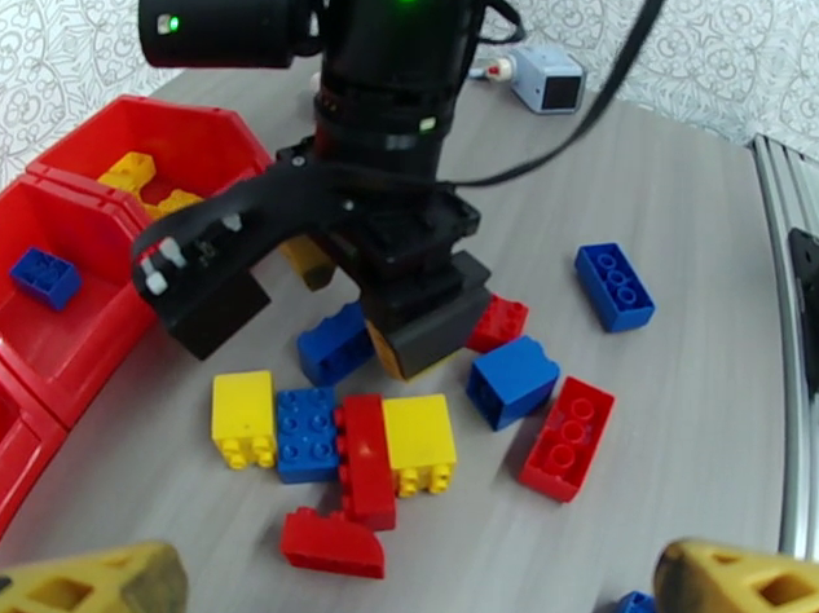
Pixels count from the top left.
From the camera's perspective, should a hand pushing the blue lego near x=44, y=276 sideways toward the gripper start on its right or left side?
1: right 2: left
2

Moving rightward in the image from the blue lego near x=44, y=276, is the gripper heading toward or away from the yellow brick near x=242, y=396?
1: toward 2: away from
1

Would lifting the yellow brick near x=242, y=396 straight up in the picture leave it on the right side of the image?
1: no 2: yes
1

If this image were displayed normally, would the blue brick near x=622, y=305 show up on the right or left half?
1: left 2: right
2

